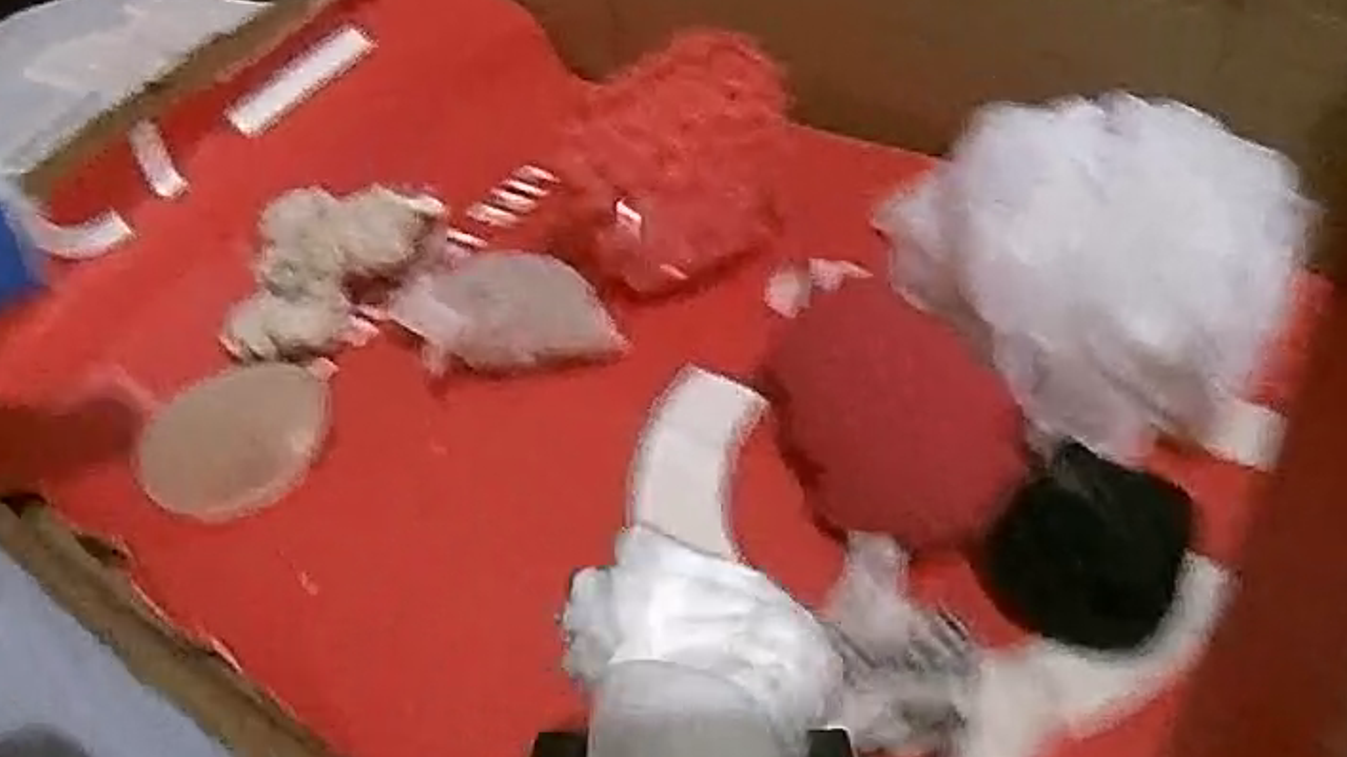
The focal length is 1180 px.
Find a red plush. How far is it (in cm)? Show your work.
Pixel: (897, 428)
Opposite edges: (811, 505), (967, 349)
Size in the image = √((967 - 811)² + (505 - 349)²) = 221 px
Real size ≈ 4.7 cm
Depth = focal length · real size / size in the image = 1180 · 4.7 / 221 = 25.1 cm
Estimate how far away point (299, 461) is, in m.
0.281
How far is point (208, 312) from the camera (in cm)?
33.0
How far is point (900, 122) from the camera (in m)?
0.351
